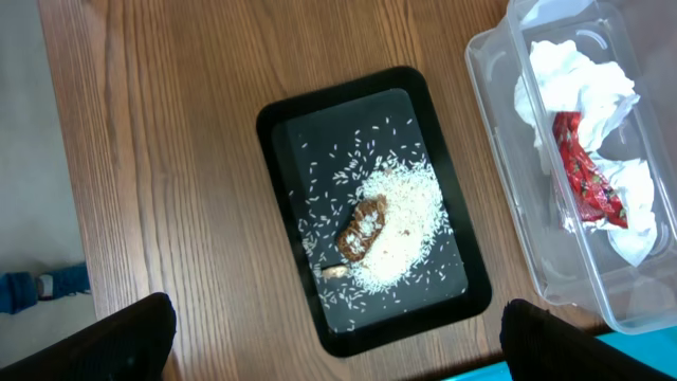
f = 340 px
Check if pixel (661, 240) is closer to camera than pixel (518, 362).
No
Check if pixel (289, 199) is closer to camera than pixel (31, 337).
Yes
How far apart are pixel (289, 199) and pixel (518, 362) in real space, point to point? Answer in a sentence.
The actual distance between pixel (289, 199) and pixel (518, 362) is close to 32.3 cm.
Could you estimate how far pixel (229, 278) is from the camera? Answer in a sentence.
In this image, the depth of pixel (229, 278) is roughly 38.7 cm.
Pixel (31, 337) and pixel (277, 66): distance? Answer in a sentence.
In the real scene, pixel (31, 337) and pixel (277, 66) are separated by 139.3 cm, point to point.
Could you tell me how far apart pixel (229, 278) and pixel (394, 80) really are? Answer in a sentence.
Going straight from pixel (229, 278) to pixel (394, 80) covers 29.1 cm.
